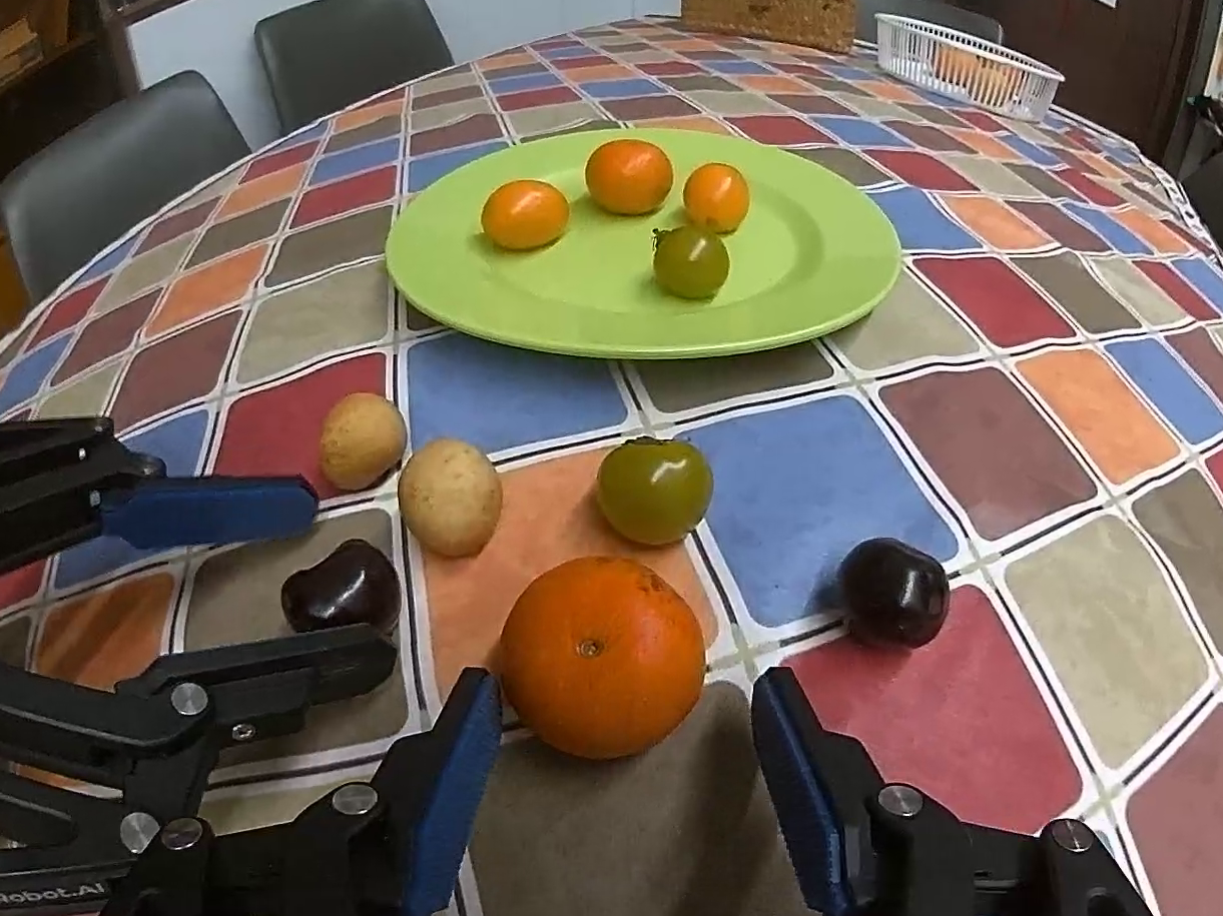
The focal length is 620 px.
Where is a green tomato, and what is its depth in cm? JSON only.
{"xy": [653, 487], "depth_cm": 14.4}
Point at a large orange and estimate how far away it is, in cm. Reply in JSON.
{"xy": [603, 654], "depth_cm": 10.9}
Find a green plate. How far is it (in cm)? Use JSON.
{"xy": [814, 256], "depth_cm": 23.5}
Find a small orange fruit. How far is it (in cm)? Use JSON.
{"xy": [625, 174], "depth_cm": 24.5}
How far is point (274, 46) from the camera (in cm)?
67.2
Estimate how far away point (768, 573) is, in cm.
15.5
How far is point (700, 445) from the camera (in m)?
0.182
